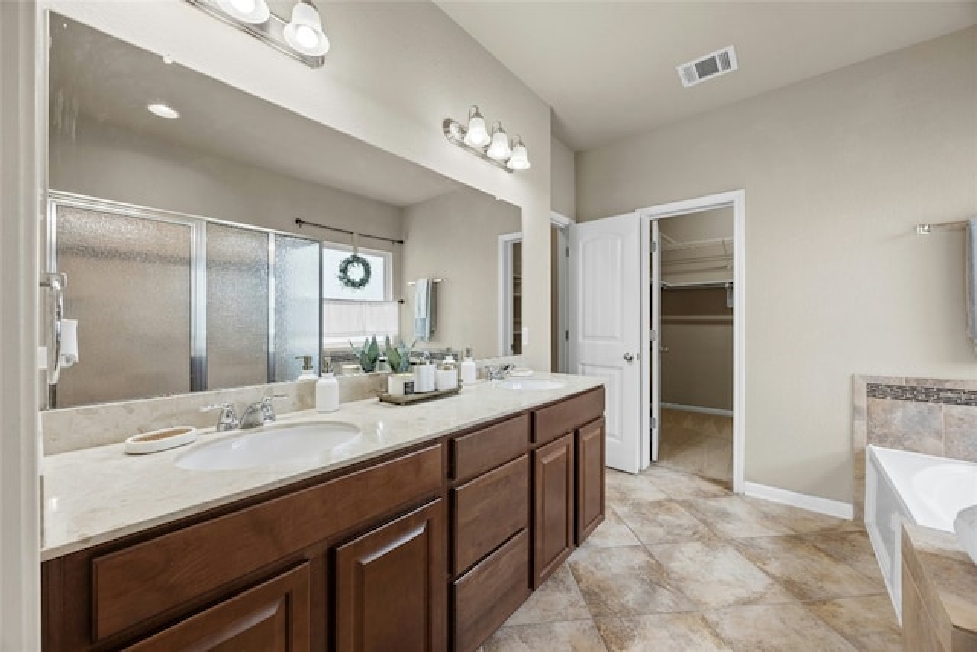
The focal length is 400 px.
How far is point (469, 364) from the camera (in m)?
2.055
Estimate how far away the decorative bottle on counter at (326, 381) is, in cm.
143.0
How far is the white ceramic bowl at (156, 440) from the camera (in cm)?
101.9
